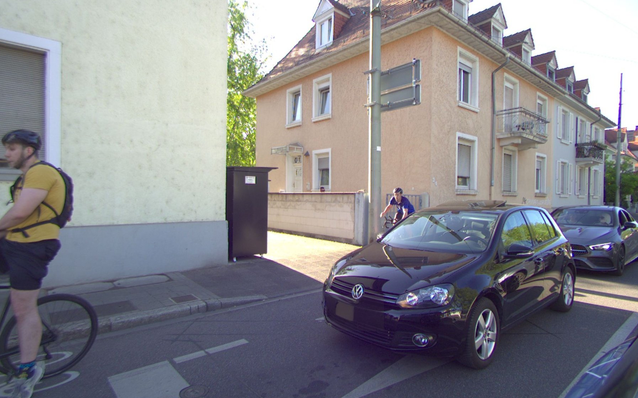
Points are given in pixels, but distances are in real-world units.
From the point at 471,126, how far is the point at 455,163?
74.0 inches

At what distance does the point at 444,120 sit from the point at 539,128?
6.42 m

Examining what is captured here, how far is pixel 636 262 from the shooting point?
858 centimetres

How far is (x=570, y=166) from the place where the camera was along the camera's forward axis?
22.5 m

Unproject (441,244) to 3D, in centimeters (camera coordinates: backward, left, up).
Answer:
(-536, -185, -67)

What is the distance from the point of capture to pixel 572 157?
22717mm

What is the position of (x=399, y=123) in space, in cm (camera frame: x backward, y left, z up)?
(-1314, -299, 268)

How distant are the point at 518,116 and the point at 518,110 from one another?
11.5 inches

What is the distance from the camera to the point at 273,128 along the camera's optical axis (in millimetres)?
19516

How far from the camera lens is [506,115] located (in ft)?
51.9

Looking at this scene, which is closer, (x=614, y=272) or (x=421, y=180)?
(x=614, y=272)

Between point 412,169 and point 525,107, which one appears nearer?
point 412,169

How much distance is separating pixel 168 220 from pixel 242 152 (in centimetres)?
2216

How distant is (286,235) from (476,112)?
897 centimetres

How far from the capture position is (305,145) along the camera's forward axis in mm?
17392

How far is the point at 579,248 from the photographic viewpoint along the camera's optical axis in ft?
24.1

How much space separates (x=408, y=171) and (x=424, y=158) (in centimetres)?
78

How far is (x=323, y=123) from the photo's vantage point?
53.6 feet

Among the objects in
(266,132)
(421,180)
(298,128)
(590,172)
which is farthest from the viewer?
(590,172)

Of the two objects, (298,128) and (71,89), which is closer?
(71,89)

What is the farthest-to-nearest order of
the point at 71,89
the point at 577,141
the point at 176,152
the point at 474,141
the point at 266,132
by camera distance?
the point at 577,141, the point at 266,132, the point at 474,141, the point at 176,152, the point at 71,89

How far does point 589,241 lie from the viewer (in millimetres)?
7233

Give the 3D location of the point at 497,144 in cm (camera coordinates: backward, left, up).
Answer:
(-1552, -781, 230)
